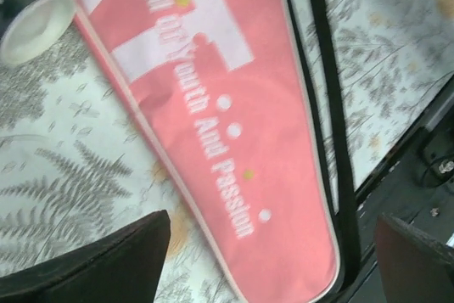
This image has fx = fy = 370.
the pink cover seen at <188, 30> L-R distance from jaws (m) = 0.07 to the left
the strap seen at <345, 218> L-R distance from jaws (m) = 0.07 to the right
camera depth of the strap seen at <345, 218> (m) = 0.38
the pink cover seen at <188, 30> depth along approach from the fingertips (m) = 0.19
